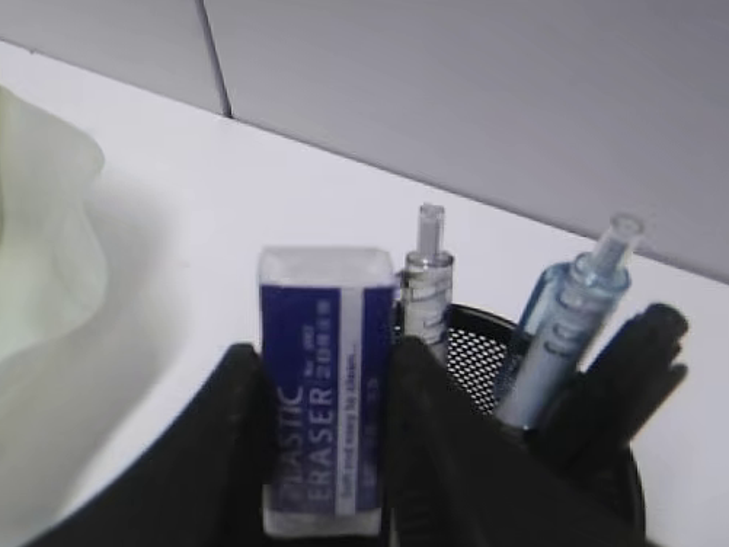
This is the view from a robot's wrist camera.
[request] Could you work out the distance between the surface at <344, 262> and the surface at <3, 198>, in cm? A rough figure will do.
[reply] Approximately 25 centimeters.
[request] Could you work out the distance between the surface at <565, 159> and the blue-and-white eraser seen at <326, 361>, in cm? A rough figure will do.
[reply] Approximately 19 centimeters.
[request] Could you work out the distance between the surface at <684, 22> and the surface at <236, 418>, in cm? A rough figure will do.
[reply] Approximately 19 centimeters.
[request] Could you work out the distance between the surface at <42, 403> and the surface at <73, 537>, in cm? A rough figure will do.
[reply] Approximately 22 centimeters.
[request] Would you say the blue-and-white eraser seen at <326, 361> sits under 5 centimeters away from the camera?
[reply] No.
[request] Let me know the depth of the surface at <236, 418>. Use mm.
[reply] Approximately 92 millimeters.
